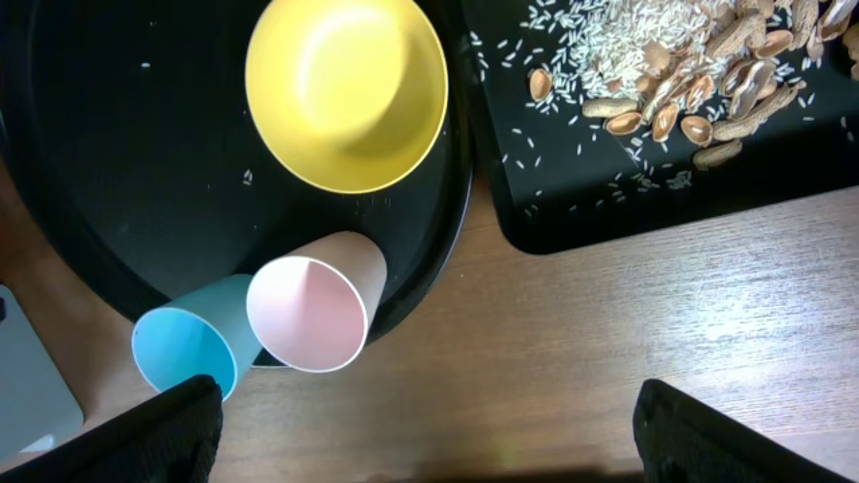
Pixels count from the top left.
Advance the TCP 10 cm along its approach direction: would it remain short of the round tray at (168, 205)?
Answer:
Yes.
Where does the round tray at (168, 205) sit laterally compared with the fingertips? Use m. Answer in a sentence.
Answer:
The left-right offset of the round tray at (168, 205) with respect to the end effector is 0.208 m to the left.
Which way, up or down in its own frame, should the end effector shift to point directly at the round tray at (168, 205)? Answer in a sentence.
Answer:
For pointing at the round tray at (168, 205), the required vertical shift in the tool frame is down.
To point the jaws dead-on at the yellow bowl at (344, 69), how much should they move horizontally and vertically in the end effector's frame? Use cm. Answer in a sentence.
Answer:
The in-plane displacement from the gripper axis to the yellow bowl at (344, 69) amounts to 5.5 cm to the left and 5.5 cm up.
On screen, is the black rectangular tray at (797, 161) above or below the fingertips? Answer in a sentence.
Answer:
In the picture, the black rectangular tray at (797, 161) is above the fingertips.
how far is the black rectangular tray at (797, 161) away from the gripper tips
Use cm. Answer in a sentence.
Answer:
The black rectangular tray at (797, 161) lies roughly 29.0 cm from the fingertips.
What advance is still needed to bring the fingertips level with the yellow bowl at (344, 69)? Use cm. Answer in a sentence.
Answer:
Along the tool axis, the yellow bowl at (344, 69) sits beyond the tool tip by 23.3 cm.
